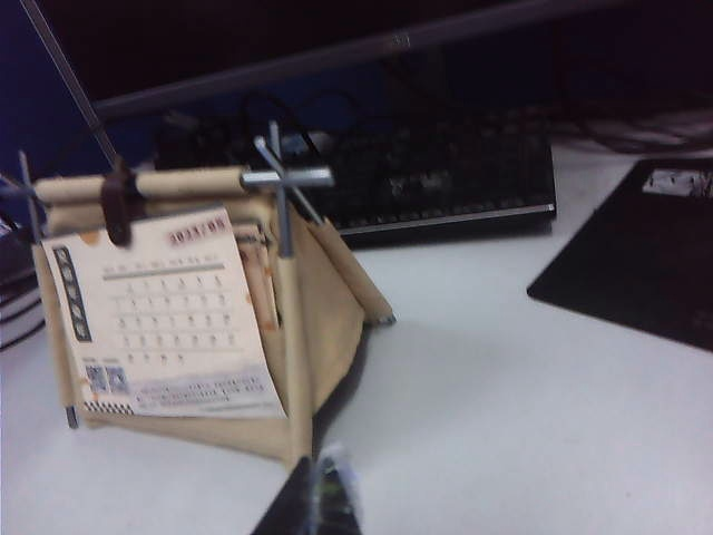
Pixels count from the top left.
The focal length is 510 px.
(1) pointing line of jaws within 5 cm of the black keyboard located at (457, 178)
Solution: no
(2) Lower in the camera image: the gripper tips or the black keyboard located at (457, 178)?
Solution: The gripper tips are lower in the camera image.
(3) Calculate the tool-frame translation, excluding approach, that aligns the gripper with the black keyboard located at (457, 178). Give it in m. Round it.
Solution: You'd move 0.08 m right and 0.07 m down.
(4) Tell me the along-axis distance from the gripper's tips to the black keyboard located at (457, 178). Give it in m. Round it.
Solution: 0.33 m along the approach axis.
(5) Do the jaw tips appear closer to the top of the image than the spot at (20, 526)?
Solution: Yes.
